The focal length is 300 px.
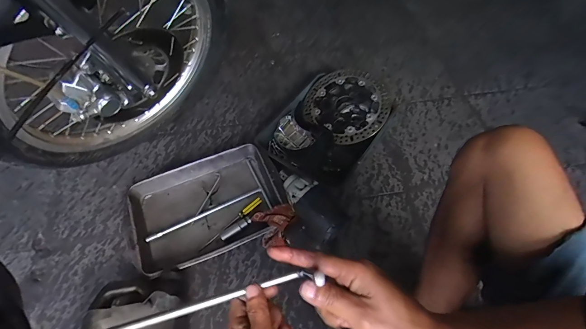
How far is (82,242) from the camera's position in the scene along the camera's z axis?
696mm

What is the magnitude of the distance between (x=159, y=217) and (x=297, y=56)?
2.162 feet

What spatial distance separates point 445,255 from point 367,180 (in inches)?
13.87

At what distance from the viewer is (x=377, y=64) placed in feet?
3.106

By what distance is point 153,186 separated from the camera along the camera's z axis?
0.744 meters

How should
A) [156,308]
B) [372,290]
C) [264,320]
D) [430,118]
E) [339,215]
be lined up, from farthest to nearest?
[430,118] → [156,308] → [339,215] → [264,320] → [372,290]

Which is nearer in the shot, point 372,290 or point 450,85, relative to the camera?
point 372,290

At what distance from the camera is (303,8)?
108.0cm

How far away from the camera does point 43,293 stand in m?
0.634

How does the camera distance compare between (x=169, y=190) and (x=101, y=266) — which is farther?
(x=169, y=190)

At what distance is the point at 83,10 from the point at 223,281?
535 mm

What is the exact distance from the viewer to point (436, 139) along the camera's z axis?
82.5cm

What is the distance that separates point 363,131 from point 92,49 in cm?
59.8

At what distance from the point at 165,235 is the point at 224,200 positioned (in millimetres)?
153

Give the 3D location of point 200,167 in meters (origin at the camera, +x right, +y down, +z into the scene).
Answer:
(-0.232, 0.009, 0.763)

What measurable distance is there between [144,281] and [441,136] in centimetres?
79.8

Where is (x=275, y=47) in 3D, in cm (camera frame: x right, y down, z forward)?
(-6.1, -40.1, 103.9)

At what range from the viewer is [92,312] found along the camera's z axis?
55.7cm

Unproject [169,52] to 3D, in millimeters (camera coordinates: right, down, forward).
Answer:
(-260, -236, 640)

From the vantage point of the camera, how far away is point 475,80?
0.936 meters

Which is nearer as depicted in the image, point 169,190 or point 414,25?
point 169,190

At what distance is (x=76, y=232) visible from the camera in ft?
2.322

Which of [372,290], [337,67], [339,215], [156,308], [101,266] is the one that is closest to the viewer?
[372,290]
